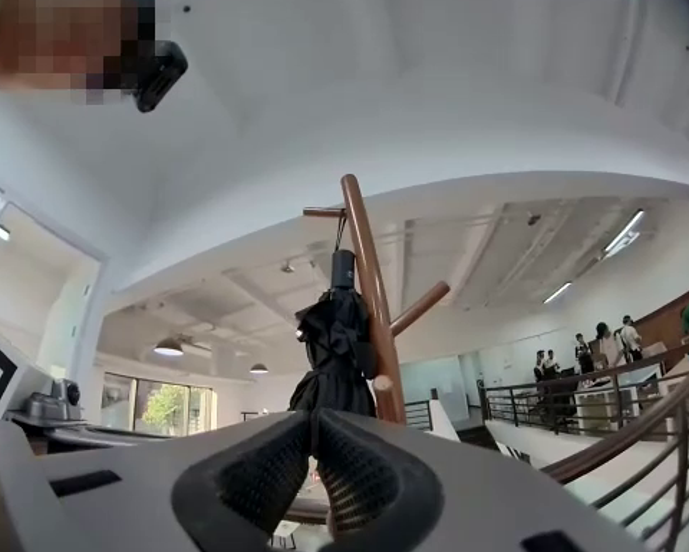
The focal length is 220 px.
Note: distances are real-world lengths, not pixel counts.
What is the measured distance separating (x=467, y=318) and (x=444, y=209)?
6.369 metres

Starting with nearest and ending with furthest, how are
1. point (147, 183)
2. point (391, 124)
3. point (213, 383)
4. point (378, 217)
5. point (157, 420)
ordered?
point (378, 217) < point (391, 124) < point (147, 183) < point (157, 420) < point (213, 383)

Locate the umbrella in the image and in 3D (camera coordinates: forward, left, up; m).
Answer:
[336, 342], at (0.234, 0.008, -0.074)

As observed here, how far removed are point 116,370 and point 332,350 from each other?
6034mm

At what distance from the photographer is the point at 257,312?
4869 mm

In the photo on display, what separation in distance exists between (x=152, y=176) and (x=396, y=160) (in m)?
2.645

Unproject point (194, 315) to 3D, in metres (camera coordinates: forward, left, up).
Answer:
(4.467, 3.648, -0.903)

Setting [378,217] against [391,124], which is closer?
[378,217]

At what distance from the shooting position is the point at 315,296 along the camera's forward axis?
4841 millimetres

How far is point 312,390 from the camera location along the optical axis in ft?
0.724

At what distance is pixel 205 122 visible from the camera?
172.0cm

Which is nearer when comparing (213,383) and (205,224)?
(205,224)

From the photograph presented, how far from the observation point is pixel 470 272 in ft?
15.582

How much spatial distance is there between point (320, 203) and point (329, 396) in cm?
106.3

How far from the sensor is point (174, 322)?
414.3 centimetres

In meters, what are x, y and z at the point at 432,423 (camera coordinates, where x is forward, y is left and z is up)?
(4.976, -2.516, -3.867)

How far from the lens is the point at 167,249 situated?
135.0cm

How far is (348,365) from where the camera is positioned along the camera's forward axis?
23.6 centimetres
